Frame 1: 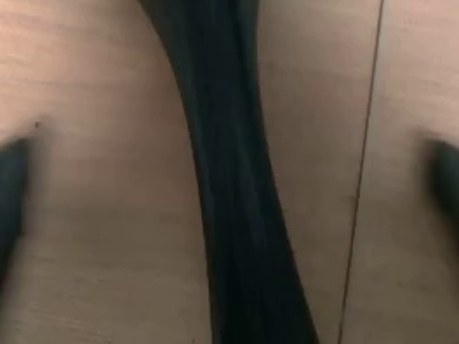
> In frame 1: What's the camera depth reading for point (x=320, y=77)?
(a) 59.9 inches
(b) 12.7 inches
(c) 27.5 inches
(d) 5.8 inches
(d) 5.8 inches
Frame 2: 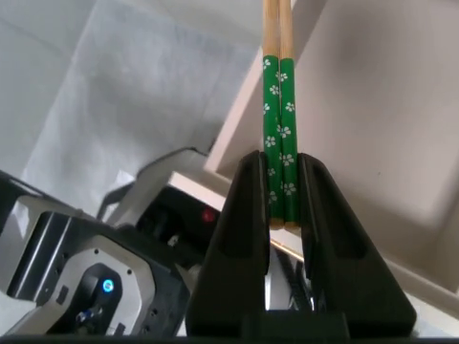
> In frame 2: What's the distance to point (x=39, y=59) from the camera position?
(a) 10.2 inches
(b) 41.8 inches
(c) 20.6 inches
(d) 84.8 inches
(b) 41.8 inches
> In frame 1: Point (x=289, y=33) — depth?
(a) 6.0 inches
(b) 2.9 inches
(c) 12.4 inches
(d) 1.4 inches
(a) 6.0 inches
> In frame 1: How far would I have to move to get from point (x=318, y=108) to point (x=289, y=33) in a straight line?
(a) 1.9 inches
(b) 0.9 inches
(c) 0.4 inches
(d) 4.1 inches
(b) 0.9 inches
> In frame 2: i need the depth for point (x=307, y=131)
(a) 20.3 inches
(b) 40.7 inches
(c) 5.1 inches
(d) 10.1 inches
(a) 20.3 inches
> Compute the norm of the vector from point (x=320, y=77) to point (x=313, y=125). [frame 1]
0.5 inches
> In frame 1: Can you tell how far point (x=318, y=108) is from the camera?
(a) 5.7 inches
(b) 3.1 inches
(a) 5.7 inches
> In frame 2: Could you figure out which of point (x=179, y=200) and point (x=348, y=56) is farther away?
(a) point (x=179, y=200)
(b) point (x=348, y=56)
(a) point (x=179, y=200)
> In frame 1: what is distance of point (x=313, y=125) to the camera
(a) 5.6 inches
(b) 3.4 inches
(a) 5.6 inches
